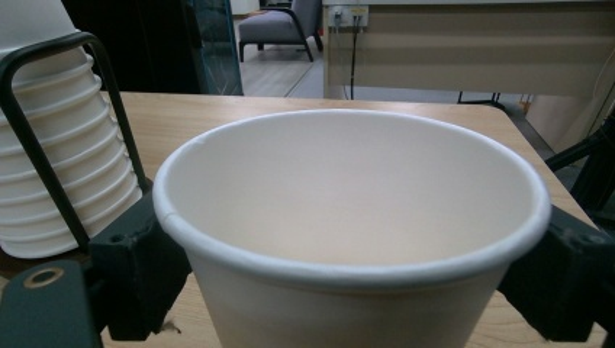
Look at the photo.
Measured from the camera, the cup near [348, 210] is 4.7 inches away.
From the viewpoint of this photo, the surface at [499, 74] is 53.0 inches away.
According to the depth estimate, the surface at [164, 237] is 2.8 inches from the camera.
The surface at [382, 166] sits 4.4 inches from the camera.
